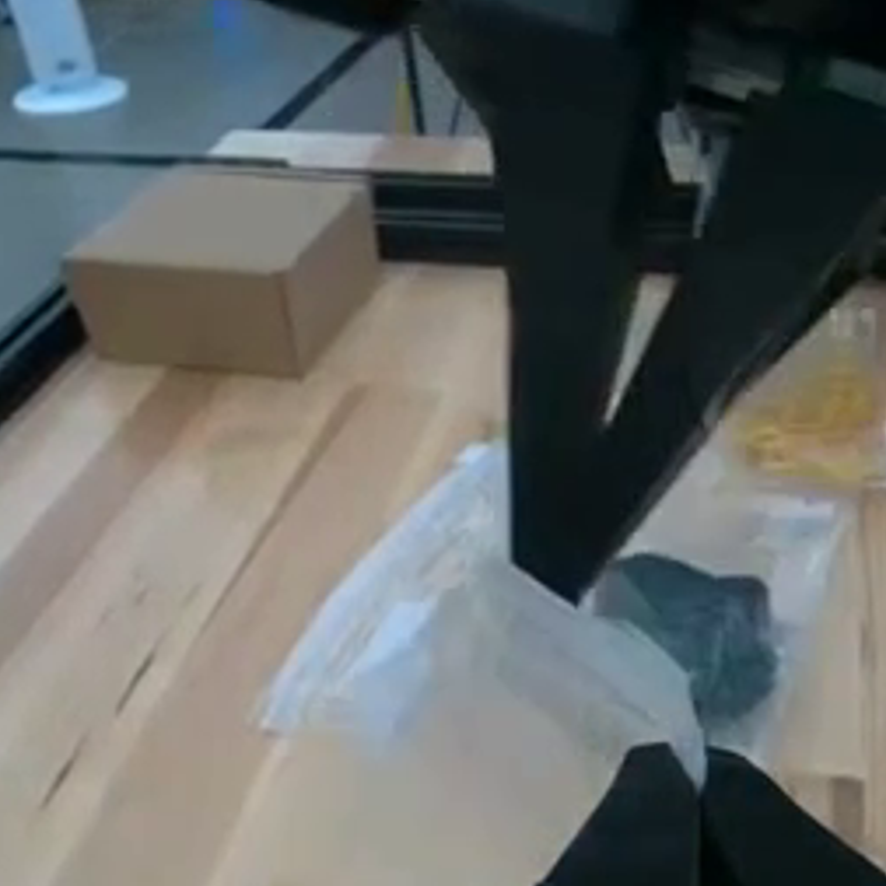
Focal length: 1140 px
Planning a pinch grasp on the cardboard box near (222, 260): how wide is it? Roughly is fine.
Answer: From the image, the width of the cardboard box near (222, 260) is estimated at 0.14 m.
How far back from the lens is the cardboard box near (222, 260)? Roughly is fine.
Answer: The cardboard box near (222, 260) appears at a camera distance of 0.48 m.
